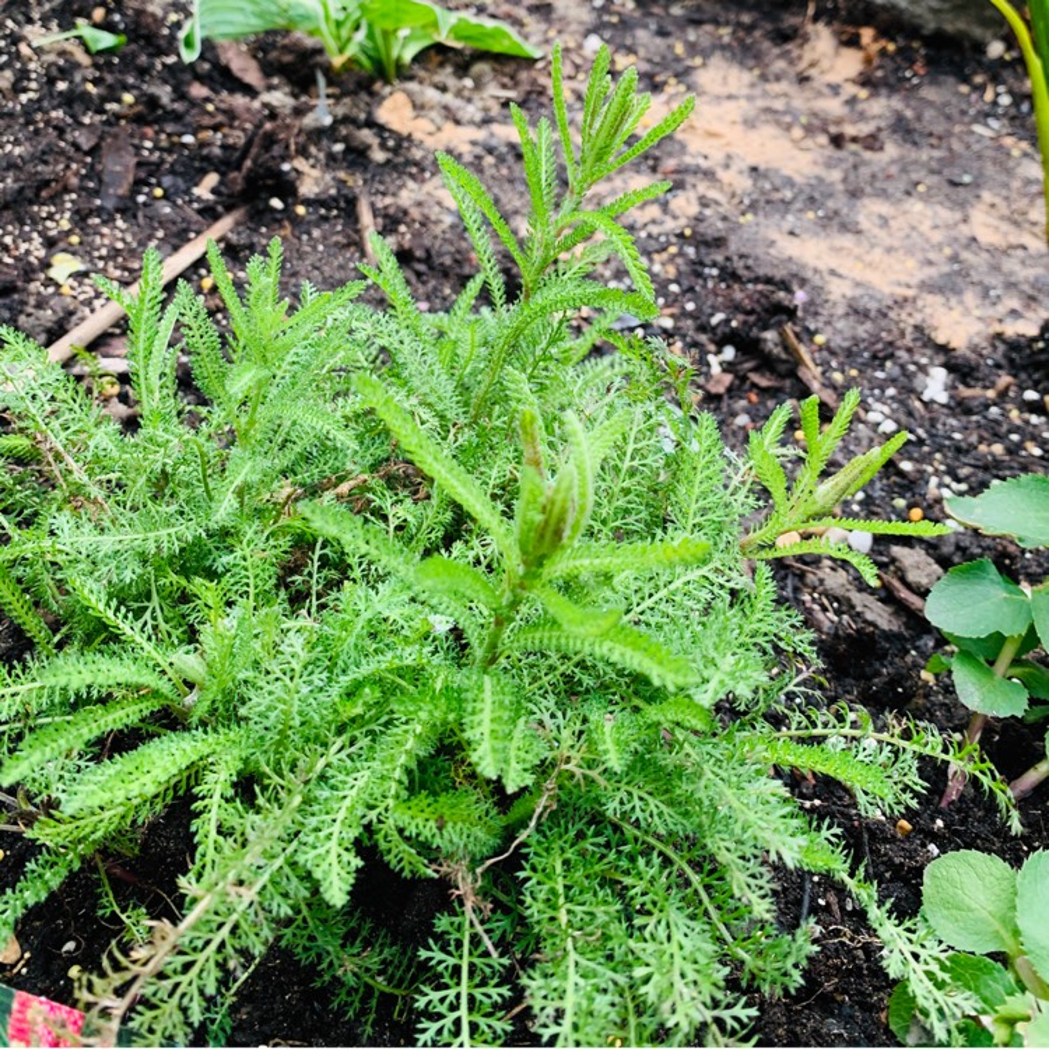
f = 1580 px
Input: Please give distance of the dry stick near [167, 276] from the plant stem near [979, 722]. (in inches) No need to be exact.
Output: 17
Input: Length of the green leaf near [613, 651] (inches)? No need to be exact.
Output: 2
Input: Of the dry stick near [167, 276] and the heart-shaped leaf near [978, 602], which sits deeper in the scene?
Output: dry stick
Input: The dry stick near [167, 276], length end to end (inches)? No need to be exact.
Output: 5
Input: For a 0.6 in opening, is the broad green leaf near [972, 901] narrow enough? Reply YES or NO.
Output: NO
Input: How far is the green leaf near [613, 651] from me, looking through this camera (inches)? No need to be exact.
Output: 18
